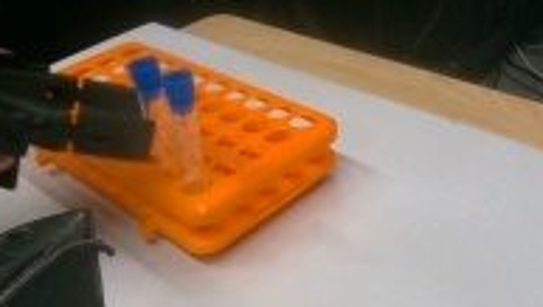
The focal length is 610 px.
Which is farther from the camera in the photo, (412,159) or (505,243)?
(412,159)

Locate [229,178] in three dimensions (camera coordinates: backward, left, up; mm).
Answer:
(-360, 23, -15)

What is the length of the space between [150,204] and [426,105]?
270mm

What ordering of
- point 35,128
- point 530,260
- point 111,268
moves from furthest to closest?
point 111,268
point 530,260
point 35,128

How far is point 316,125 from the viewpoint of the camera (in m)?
0.400

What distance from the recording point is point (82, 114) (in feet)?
1.063

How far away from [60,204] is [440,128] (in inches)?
11.20

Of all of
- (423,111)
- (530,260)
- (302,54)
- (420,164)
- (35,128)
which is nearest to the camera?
(35,128)

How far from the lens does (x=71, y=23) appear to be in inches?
50.11

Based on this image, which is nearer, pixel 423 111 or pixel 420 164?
pixel 420 164

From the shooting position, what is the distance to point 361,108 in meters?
0.508

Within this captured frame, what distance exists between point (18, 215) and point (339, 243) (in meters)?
0.228

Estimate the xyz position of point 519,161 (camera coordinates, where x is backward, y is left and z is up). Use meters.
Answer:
(-0.418, -0.176, -0.006)

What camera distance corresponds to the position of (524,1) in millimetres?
1922

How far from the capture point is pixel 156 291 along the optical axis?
14.15 inches

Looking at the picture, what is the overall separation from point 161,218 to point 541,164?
0.258 metres

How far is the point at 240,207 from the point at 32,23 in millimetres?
960

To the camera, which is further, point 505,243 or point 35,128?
point 505,243

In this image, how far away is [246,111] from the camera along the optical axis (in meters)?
0.426

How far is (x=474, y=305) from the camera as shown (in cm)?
31.6

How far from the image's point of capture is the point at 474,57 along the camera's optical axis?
174.6 cm

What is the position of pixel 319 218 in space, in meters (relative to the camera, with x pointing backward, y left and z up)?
(-0.395, -0.032, -0.042)

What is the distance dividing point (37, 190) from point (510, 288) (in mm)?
338
